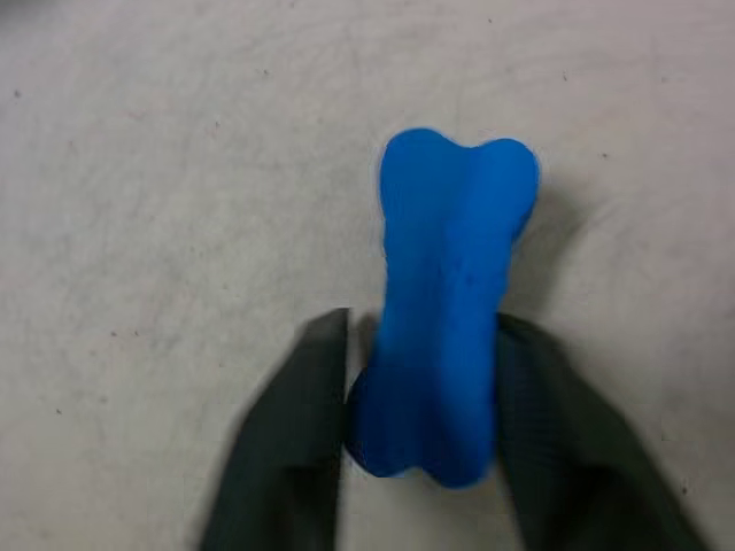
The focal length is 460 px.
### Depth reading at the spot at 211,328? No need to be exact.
12 cm

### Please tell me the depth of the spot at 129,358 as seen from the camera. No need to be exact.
13 cm

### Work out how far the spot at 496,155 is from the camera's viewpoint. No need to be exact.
9 cm

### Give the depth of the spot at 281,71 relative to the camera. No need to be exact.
14 cm

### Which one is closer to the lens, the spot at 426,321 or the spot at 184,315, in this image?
The spot at 426,321

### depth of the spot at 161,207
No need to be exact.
14 cm

